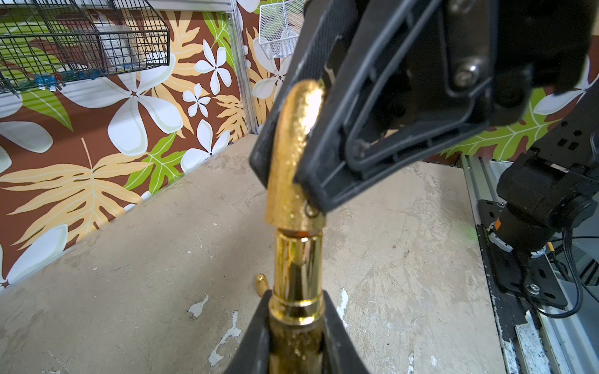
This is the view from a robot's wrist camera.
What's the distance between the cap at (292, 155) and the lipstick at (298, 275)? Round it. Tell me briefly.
Roughly 4 centimetres in a straight line.
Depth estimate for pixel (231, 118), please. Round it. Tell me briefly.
Estimated at 80 centimetres.
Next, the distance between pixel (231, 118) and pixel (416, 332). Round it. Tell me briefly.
My estimate is 78 centimetres.
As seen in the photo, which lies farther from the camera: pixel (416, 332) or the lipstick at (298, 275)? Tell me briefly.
That would be pixel (416, 332).
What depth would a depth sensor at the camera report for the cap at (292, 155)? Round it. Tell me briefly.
Roughly 6 centimetres from the viewpoint.
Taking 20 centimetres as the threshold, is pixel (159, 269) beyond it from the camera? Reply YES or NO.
YES.
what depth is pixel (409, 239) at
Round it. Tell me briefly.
38 centimetres or so.
